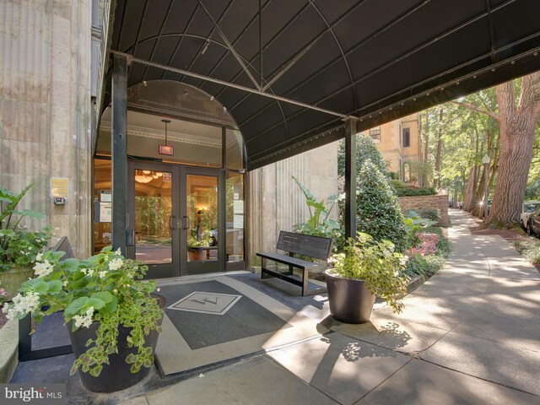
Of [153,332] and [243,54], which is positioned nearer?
[153,332]

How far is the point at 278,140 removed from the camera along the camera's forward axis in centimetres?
622

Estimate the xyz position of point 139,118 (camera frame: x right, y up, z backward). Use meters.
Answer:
(-3.17, 2.04, -6.59)

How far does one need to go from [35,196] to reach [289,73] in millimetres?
5048

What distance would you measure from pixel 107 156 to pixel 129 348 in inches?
195

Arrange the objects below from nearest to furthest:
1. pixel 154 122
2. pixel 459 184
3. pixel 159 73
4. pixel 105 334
1. pixel 105 334
2. pixel 159 73
3. pixel 154 122
4. pixel 459 184

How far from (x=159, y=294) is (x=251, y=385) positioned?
3.37 metres

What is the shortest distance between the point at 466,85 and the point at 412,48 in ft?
2.87

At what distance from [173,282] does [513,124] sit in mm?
16000

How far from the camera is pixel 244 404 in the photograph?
2258 millimetres

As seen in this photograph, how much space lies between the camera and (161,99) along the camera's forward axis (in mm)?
6672

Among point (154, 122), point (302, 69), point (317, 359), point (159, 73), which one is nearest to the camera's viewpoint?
point (317, 359)

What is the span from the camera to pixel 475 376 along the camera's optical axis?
2.67 m

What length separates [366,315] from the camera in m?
3.91

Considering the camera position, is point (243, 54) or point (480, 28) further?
point (243, 54)

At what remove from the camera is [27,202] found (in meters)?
4.79

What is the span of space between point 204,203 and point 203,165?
3.32 feet

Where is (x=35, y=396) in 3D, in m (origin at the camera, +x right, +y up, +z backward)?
(-1.92, -1.59, -2.22)

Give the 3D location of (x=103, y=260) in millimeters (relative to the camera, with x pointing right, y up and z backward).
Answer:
(-1488, -516, -2418)

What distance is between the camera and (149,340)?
8.30ft

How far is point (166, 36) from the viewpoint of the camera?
170 inches

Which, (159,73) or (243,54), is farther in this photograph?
(159,73)

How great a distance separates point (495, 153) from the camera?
2038 cm
